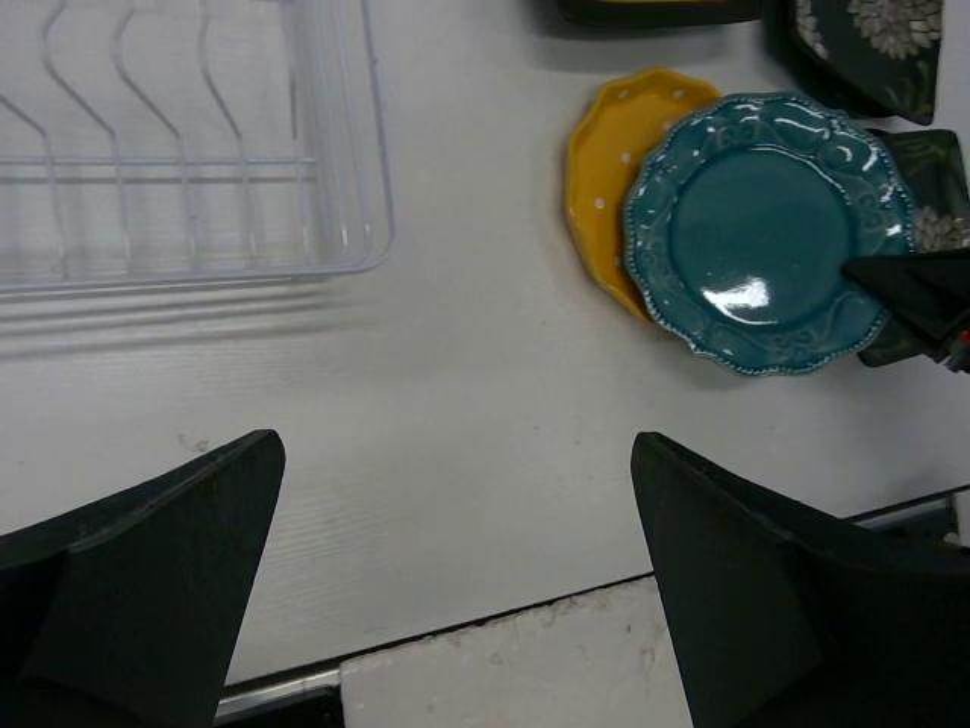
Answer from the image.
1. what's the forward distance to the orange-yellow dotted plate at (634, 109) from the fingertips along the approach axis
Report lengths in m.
0.351 metres
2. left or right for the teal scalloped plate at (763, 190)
right
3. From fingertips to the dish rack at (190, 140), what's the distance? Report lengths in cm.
28.6 centimetres
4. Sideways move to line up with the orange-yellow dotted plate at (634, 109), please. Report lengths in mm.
right: 120 millimetres
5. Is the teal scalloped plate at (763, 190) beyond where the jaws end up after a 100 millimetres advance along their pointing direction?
yes
